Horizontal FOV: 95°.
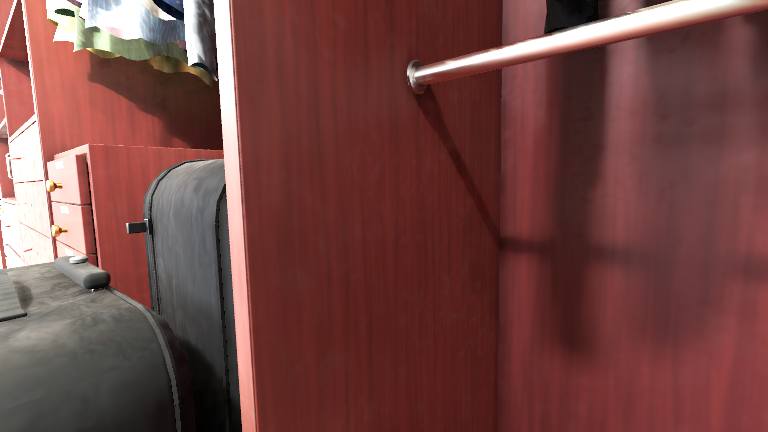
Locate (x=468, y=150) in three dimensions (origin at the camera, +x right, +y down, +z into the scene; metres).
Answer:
(0.153, -0.119, 0.638)

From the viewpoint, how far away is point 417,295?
1.746ft

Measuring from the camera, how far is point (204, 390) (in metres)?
0.467

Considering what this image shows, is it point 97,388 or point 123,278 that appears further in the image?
point 123,278

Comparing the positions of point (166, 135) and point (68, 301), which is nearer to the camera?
point (68, 301)

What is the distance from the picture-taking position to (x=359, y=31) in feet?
1.345

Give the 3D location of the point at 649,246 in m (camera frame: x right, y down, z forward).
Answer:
(0.458, 0.053, 0.608)

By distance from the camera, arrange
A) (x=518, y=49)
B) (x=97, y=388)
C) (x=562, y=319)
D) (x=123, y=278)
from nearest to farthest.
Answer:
(x=97, y=388) → (x=518, y=49) → (x=562, y=319) → (x=123, y=278)

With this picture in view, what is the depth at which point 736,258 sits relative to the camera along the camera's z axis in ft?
1.773

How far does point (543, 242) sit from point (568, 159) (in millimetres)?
170

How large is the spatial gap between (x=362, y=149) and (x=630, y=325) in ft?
1.923

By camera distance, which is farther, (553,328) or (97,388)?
(553,328)

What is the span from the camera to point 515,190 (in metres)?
0.744

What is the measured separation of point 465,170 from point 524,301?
329 millimetres

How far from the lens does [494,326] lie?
0.776m

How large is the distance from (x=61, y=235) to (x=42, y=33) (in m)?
0.553

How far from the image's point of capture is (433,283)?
567mm

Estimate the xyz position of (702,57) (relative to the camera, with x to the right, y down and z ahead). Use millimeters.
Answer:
(492, -245, 544)

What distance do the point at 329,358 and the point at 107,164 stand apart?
0.698 metres

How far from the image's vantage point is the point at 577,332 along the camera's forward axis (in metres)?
0.693

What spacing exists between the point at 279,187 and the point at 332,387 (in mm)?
238

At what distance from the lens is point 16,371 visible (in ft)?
0.930

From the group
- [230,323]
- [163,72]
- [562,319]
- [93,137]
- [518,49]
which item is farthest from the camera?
[163,72]
